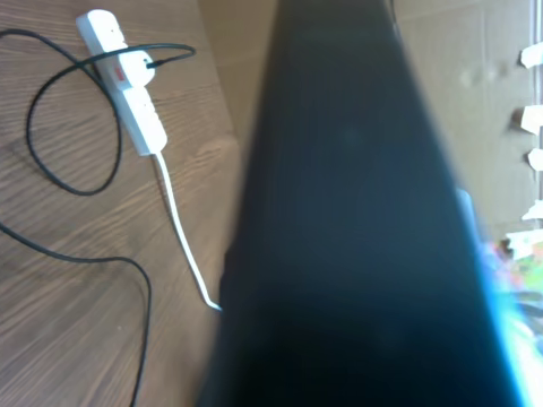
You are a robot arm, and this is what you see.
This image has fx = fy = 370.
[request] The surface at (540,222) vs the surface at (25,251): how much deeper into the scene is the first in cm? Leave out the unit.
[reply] 52.2
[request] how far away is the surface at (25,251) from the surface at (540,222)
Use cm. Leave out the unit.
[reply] 108.0
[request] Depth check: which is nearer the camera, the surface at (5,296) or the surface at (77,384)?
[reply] surface at (5,296)
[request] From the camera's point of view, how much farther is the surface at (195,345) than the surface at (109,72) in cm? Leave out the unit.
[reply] 13.0
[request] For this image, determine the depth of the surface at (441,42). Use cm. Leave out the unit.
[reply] 80.2
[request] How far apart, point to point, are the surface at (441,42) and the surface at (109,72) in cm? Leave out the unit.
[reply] 69.4
